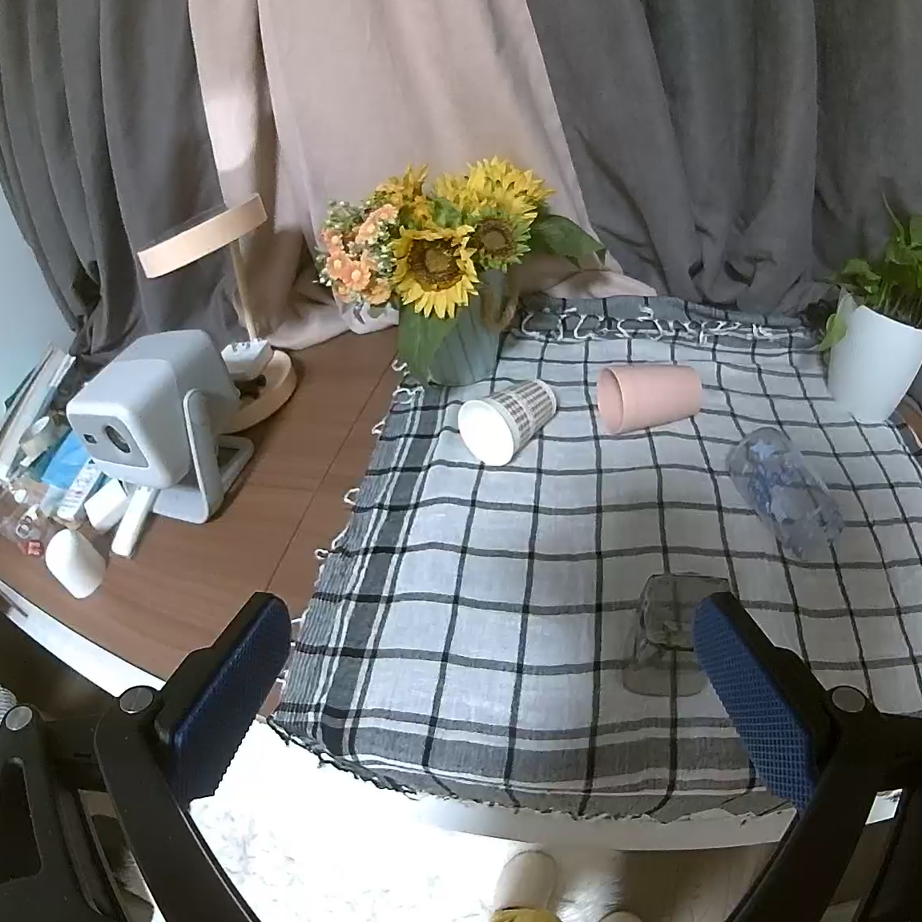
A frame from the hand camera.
**Question:** Assuming grippers parked at each side edge of the image and the closer one picks things up, will the right gripper pick up the pink cup at x=637, y=395?
**Answer:** yes

**Question:** If you reflected this image in a mirror held along its side edge, would the reflection show the white checked paper cup at x=498, y=424 to the left or right of the pink cup at x=637, y=395?
**Answer:** right

